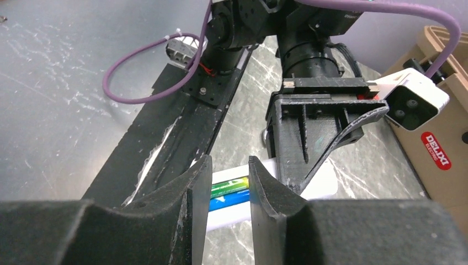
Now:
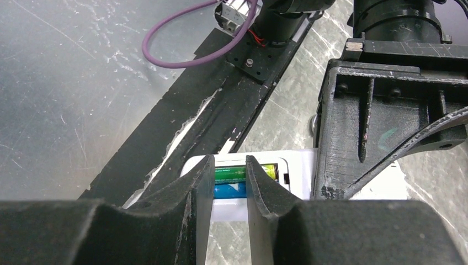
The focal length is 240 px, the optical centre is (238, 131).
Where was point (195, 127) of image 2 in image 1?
[162, 154]
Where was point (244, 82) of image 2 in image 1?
[200, 108]
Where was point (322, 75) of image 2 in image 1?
[266, 96]
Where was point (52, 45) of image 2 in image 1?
[6, 93]
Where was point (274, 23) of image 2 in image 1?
[219, 56]
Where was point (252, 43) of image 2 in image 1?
[203, 74]
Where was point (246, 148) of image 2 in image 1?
hidden
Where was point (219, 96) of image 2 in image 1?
[180, 123]
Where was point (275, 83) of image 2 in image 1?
[227, 106]
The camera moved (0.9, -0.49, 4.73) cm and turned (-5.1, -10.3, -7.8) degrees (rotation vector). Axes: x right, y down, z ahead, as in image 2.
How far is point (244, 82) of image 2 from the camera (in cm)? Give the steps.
In image 1: (200, 108)
Lens distortion: small
Corrected for the turn = (200, 108) rotated by (5.1, 10.3, 7.8) degrees = (248, 85)
Disparity in x = 248 - 244 = 4 px, too small to triangulate
Depth by eye ≈ 36.4 cm
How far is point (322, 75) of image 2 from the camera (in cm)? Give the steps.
In image 1: (266, 96)
Lens distortion: small
Corrected for the turn = (266, 96) rotated by (5.1, 10.3, 7.8) degrees = (318, 79)
Disparity in x = 318 - 322 = -4 px, too small to triangulate
Depth by eye ≈ 40.5 cm
